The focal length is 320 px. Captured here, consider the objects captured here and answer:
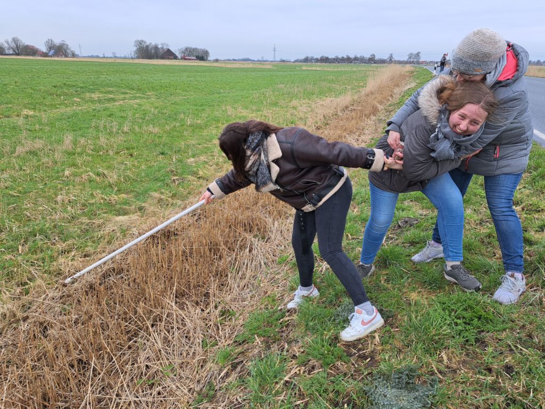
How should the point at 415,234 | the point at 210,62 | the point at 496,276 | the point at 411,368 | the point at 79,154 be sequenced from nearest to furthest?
the point at 411,368 < the point at 496,276 < the point at 415,234 < the point at 79,154 < the point at 210,62

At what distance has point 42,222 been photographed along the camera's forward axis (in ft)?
16.1

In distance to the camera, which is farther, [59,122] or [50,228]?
[59,122]

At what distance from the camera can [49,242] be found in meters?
4.51

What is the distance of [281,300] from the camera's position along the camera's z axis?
3.09 m

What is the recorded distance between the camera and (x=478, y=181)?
462 centimetres

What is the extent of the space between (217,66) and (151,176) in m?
54.1

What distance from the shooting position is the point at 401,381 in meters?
2.02

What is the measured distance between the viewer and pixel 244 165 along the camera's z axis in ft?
7.05

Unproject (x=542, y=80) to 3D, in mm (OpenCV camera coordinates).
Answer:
(16893, -7772, 20078)

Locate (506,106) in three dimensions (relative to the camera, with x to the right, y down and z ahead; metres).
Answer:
(1.47, -0.61, 2.01)

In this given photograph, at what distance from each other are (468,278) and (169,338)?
2.58 meters

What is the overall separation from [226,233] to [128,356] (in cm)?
174

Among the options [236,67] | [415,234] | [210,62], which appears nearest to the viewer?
[415,234]

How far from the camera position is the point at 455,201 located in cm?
234

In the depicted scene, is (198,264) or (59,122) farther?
(59,122)

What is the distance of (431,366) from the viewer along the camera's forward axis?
207 centimetres

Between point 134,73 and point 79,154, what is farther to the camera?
point 134,73

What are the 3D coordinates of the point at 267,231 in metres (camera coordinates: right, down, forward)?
(-0.06, 0.37, 4.39)

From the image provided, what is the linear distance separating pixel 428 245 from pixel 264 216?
225 centimetres

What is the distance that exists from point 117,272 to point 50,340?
1057mm

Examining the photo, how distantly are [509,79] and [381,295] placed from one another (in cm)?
179

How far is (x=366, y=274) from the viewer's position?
114 inches
